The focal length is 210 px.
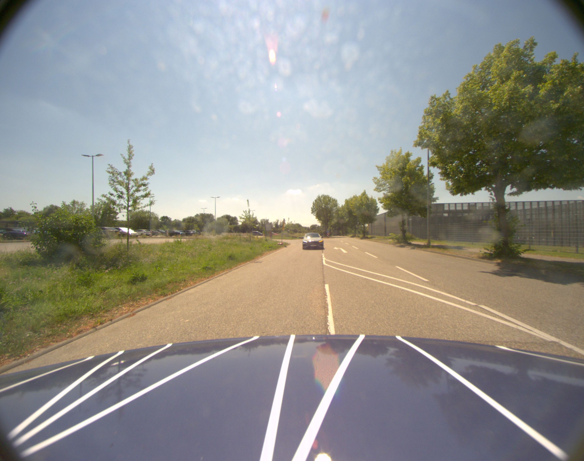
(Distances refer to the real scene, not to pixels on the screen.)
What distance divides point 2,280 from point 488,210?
16.1 m

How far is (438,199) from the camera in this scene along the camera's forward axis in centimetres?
1857

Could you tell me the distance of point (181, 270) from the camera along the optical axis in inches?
303

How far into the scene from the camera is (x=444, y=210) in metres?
43.3

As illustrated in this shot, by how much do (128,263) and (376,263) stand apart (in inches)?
416

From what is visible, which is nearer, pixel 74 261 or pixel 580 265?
pixel 74 261

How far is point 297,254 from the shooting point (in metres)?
14.9

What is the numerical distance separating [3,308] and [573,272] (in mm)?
14555

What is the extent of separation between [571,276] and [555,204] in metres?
55.8

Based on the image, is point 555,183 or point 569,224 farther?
point 569,224

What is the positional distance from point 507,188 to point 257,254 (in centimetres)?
1282

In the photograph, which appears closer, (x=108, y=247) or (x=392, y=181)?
(x=108, y=247)

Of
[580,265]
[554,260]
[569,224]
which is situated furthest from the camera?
[569,224]

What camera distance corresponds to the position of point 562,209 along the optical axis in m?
40.6

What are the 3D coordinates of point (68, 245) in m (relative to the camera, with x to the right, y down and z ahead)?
(-7.20, 0.41, 6.57)

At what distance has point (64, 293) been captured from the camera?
15.6 ft

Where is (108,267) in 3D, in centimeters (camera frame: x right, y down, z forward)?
(-606, 114, 671)

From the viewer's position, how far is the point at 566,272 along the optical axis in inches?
262

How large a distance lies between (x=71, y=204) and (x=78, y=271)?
6608 centimetres

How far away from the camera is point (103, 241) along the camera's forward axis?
24.2ft

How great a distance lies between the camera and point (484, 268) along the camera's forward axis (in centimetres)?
829

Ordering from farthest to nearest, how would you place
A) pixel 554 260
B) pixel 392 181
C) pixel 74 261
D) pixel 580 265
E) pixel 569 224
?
pixel 392 181 > pixel 569 224 > pixel 554 260 > pixel 580 265 > pixel 74 261

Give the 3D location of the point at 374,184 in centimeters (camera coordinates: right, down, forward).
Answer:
(831, -493, 2088)
